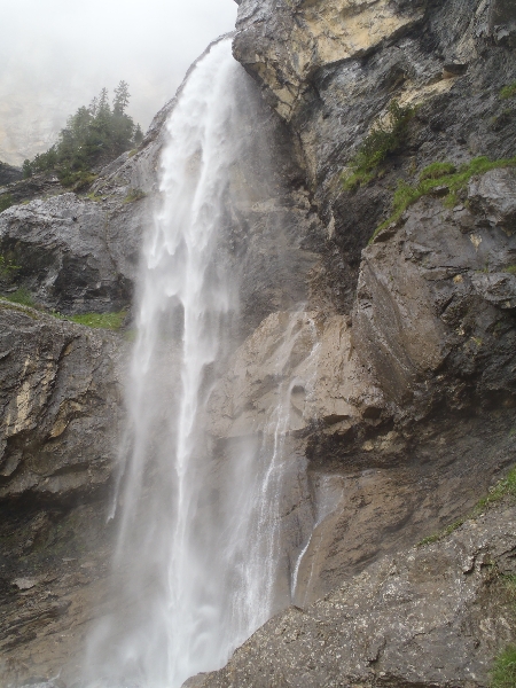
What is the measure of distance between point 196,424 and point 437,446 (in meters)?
7.60

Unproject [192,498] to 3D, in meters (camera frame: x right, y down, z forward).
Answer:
(-1.94, 4.54, 14.49)

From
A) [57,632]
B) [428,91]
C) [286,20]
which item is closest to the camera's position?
[57,632]

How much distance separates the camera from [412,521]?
10766 mm

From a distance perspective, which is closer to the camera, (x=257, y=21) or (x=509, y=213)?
(x=509, y=213)

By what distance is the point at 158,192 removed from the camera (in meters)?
24.5

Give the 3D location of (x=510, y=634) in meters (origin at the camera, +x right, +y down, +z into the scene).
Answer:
(3.10, 3.56, 6.03)

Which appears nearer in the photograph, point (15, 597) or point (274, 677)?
point (274, 677)

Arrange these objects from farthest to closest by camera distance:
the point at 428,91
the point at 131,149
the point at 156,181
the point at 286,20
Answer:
the point at 131,149 > the point at 156,181 > the point at 286,20 > the point at 428,91

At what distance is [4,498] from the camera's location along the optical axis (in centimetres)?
1411

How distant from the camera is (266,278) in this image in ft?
61.6

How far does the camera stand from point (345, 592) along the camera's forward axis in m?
7.85

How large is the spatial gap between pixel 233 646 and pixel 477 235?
10.7 m

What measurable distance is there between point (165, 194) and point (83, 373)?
11421mm

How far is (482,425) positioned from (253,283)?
1051cm

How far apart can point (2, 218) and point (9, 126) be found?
51.3 metres

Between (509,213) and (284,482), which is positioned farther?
(284,482)

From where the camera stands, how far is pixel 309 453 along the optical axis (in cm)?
1297

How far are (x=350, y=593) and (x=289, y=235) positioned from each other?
1414 cm

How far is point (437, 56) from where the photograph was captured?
15562mm

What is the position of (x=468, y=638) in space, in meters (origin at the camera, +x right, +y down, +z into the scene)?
(2.64, 3.69, 6.18)

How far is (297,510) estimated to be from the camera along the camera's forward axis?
1220cm

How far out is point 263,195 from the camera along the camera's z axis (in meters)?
20.8
